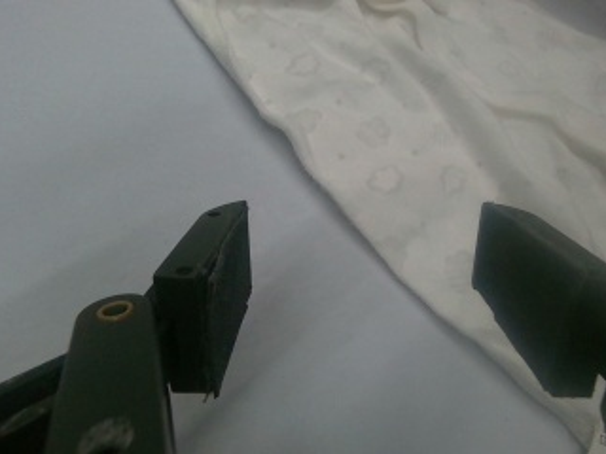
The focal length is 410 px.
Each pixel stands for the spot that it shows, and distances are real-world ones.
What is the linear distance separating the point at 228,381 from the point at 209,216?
0.176ft

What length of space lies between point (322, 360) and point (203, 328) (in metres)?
0.068

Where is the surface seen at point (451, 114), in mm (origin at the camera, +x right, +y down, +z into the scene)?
(72, -54, 195)

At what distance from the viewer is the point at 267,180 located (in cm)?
15.7

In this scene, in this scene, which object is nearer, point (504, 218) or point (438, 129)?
point (504, 218)

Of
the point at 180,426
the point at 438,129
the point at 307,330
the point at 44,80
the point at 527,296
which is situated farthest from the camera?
the point at 438,129

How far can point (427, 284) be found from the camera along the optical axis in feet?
0.487

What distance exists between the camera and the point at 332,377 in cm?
12.8

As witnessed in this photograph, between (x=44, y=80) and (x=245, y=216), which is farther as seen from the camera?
(x=44, y=80)

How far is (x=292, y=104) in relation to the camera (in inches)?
6.92

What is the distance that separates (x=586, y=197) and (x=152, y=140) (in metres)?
0.192

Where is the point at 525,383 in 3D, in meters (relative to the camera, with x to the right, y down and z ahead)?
(0.076, 0.054, 0.137)

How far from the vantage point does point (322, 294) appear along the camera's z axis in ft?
0.459

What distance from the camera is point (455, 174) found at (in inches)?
7.00

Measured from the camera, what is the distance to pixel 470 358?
14.1 centimetres

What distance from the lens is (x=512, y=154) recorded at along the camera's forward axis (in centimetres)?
18.5

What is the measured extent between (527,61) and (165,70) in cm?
21.0

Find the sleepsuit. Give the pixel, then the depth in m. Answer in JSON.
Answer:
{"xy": [451, 123], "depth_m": 0.193}
